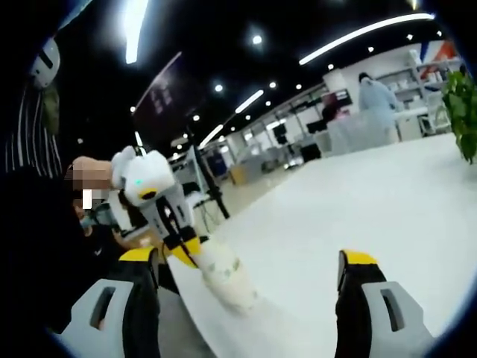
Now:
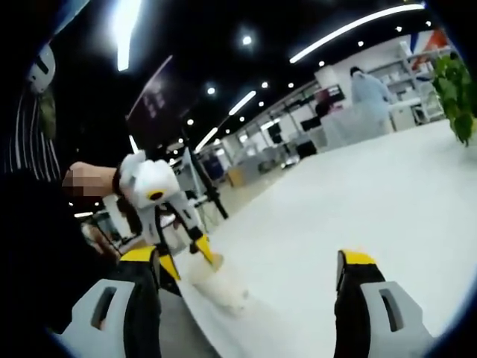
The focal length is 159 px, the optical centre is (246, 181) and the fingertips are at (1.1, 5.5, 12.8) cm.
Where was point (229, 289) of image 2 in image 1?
[237, 288]
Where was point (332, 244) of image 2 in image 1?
[335, 247]
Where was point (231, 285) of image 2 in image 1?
[239, 284]
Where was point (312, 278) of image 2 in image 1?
[313, 282]
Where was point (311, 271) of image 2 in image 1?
[312, 274]
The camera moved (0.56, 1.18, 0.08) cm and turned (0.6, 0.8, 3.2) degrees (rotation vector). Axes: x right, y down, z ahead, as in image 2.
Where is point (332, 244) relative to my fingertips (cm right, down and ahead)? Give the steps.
Match in image 1: (335, 247)
Lens distortion: too large to triangulate
Depth by eye ≈ 27.6 cm
Right of the camera ≈ 17.9 cm
Down from the camera ≈ 13.0 cm
From the fingertips = (right, down, depth) − fingertips = (17.9, 13.0, 27.6) − (1.1, 5.5, 12.8) = (16.8, 7.5, 14.8) cm
Between the fingers? no
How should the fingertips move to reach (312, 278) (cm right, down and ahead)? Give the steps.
Match in image 1: (313, 282)
Lens distortion: too large to triangulate
Depth by eye ≈ 22.3 cm
Right of the camera ≈ 11.6 cm
Down from the camera ≈ 17.0 cm
From the fingertips = (right, down, depth) − fingertips = (11.6, 17.0, 22.3) − (1.1, 5.5, 12.8) = (10.5, 11.5, 9.5) cm
Between the fingers? no
